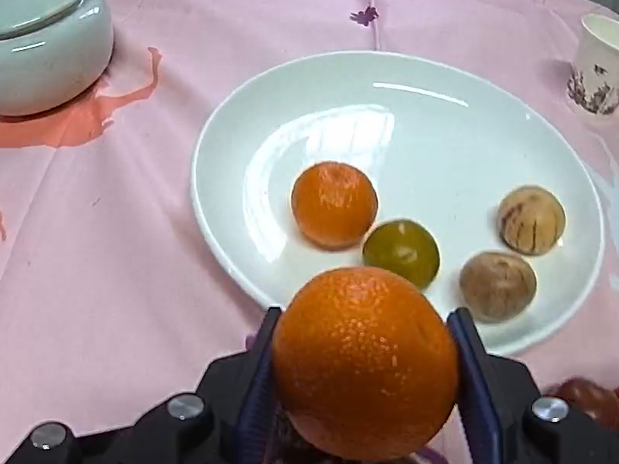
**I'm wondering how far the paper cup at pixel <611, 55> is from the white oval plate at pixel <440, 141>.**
approximately 6.8 inches

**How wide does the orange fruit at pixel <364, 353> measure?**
approximately 1.5 inches

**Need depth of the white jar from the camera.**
approximately 10.6 inches

